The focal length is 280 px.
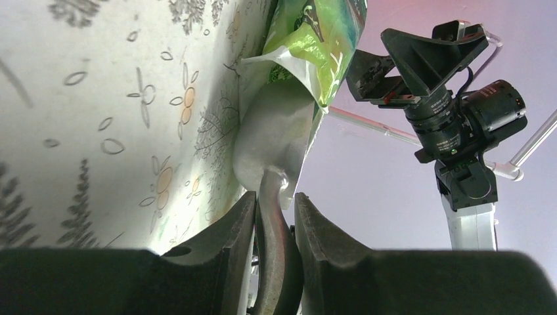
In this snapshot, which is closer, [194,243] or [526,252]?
[194,243]

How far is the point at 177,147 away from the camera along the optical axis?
12.2 centimetres

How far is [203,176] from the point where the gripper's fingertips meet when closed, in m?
0.049

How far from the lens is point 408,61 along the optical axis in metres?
0.296

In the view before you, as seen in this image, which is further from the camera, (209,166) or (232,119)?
(232,119)

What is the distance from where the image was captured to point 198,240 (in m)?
0.083

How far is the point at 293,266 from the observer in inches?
4.04

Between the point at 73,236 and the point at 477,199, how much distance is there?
1.514 feet

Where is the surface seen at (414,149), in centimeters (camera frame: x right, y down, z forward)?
(35.5, -3.0, 74.0)

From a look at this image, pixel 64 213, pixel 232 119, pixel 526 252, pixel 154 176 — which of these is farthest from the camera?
pixel 526 252

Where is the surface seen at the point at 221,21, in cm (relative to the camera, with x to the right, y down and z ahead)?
(-2.8, -6.5, 13.1)

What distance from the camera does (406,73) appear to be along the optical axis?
0.298 m

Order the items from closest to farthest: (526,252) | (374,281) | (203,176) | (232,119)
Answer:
(374,281) < (203,176) < (232,119) < (526,252)

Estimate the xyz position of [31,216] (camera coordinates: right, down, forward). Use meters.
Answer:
(-0.052, 0.012, 0.059)

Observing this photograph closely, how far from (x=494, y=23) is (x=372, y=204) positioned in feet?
1.697

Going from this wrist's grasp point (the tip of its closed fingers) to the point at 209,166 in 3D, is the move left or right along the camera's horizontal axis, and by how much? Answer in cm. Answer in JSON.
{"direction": "left", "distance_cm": 4.2}

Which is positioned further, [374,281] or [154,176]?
[154,176]

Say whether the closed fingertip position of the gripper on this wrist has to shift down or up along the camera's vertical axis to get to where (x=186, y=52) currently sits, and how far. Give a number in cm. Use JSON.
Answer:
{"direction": "up", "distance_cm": 6.0}

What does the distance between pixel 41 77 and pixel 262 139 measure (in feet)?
0.378

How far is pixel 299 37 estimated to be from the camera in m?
0.167

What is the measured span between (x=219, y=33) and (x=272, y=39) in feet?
0.203

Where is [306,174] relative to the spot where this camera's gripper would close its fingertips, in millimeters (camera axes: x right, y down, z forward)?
(77, 20, 656)

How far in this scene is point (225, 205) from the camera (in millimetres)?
263

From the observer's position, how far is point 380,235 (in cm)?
82.3

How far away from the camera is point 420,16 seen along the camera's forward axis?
648 mm

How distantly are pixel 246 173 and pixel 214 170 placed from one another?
39 mm
